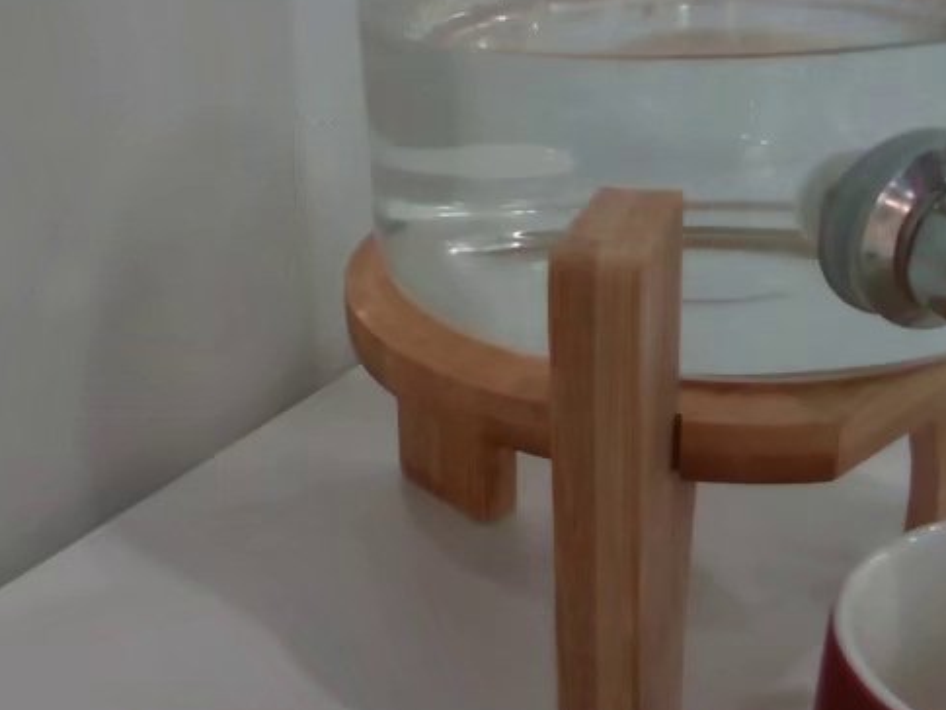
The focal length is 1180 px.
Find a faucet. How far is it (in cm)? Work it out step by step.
Location: (896, 225)
Opposite edges: (889, 139), (889, 320)
Size in the image = 320 − 139 = 181 px
Actual size ≈ 3.0 cm
Distance from the camera = focal length × actual size ÷ size in the image = 1180 × 3.0 ÷ 181 = 19.6 cm
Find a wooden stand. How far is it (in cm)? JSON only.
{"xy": [617, 480], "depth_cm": 19.0}
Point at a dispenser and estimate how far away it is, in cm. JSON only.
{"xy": [652, 127], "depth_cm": 21.1}
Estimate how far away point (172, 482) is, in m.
0.393
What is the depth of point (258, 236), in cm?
41.2
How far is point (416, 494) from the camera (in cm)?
37.6
